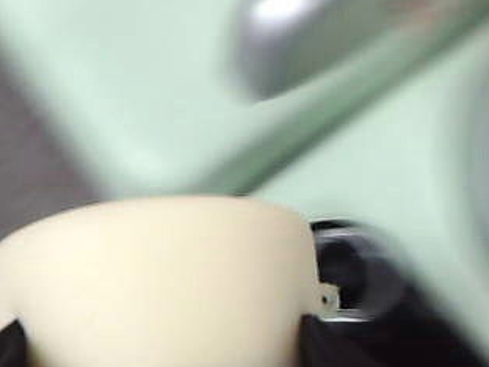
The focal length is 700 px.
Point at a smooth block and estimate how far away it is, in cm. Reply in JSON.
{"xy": [157, 306], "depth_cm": 10.4}
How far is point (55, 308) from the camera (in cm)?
10.7
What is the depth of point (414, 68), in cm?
27.5
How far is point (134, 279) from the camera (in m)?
0.10
